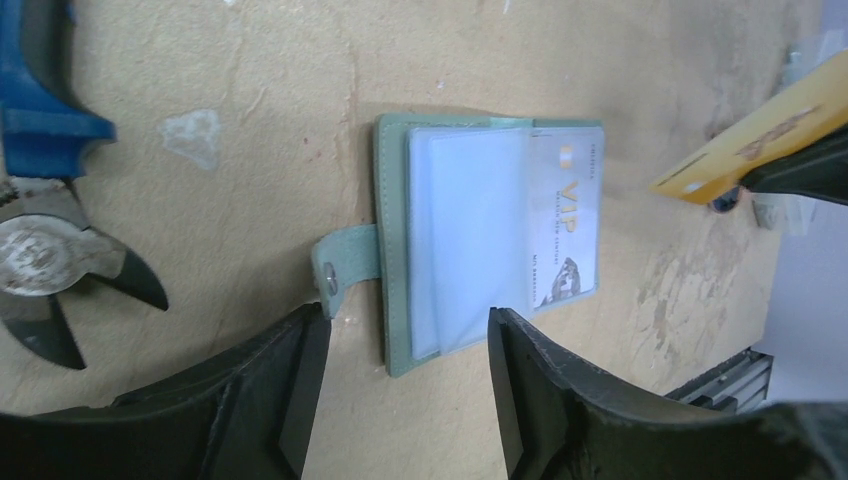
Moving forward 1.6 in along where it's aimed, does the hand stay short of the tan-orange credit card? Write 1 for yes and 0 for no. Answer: 1
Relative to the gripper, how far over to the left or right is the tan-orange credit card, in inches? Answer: 6.5 to the right
